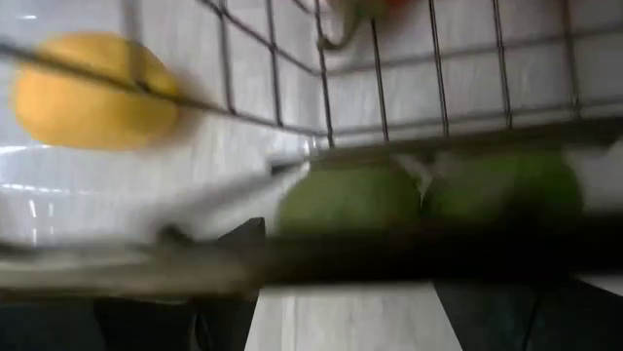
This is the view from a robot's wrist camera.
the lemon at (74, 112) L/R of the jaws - Left
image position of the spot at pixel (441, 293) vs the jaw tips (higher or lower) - Lower
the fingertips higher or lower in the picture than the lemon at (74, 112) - Lower
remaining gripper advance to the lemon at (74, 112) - 1 in
